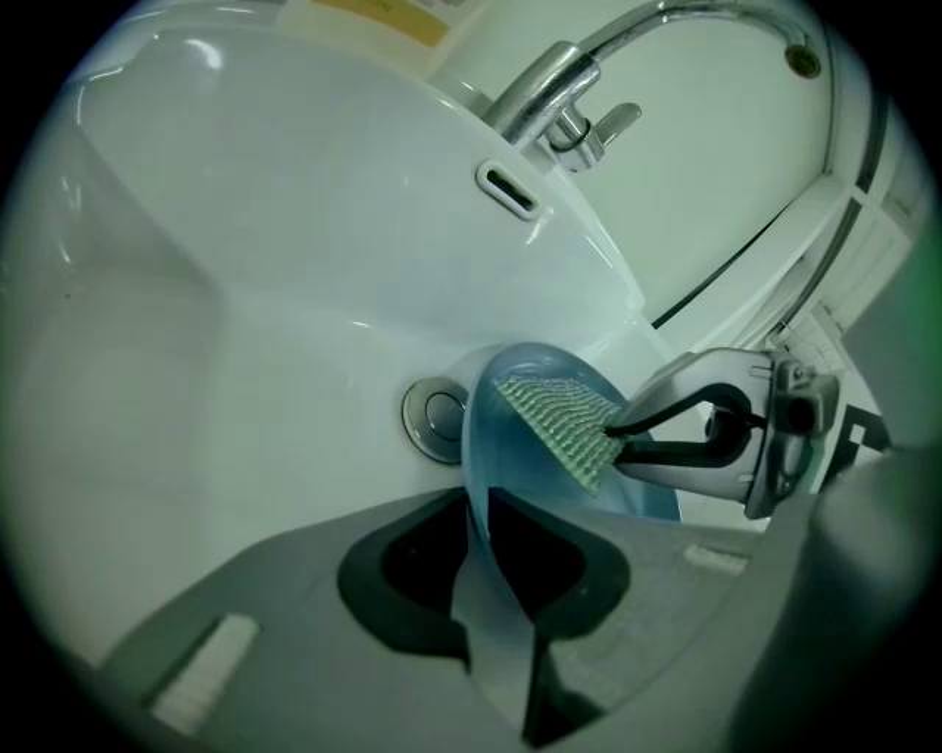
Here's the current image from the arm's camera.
required jaw opening for the drain seen at (433, 403) (cm): 3.4
the drain seen at (433, 403) distance from lens (cm): 12.8
